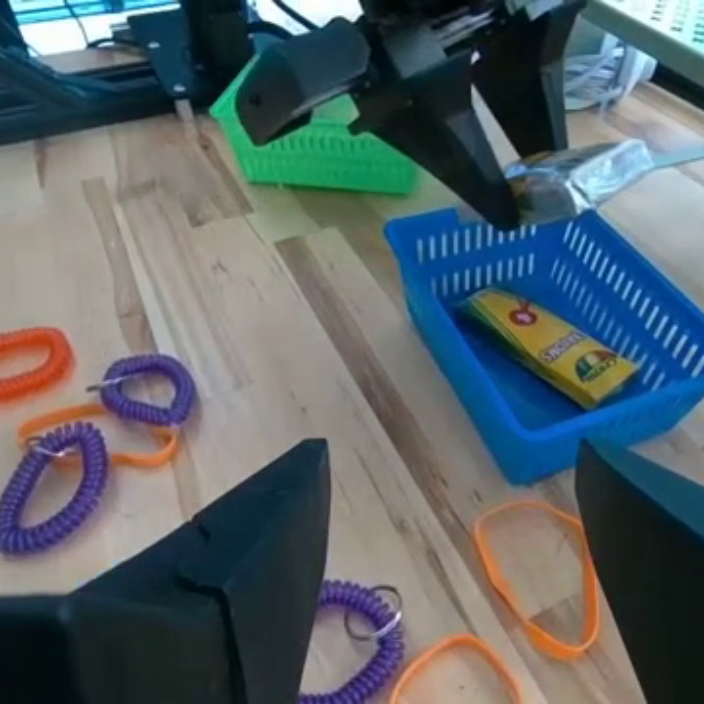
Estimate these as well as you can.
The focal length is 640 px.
Input: Sweeping right in the camera image, does the gripper travel away from or toward the purple coil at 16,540?
Output: Away from
Input: If the robot grabbed at the view's centre and missed the blue basket at 564,263, on which side of the blue basket at 564,263 did that attempt land, right or left?
Output: Left
